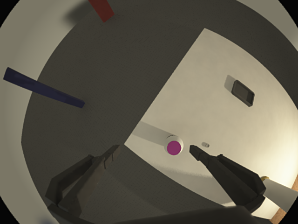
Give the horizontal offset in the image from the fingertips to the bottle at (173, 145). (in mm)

Centering the tool tip on the bottle at (173, 145) calls for a sideways translation of 40 millimeters right.

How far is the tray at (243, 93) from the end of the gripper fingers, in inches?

The gap from the gripper tips to the tray at (243, 93) is around 17.0 inches.

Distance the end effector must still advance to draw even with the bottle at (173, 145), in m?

Only counting the approach direction, the bottle at (173, 145) is forward of the fingertip plane by 0.057 meters.

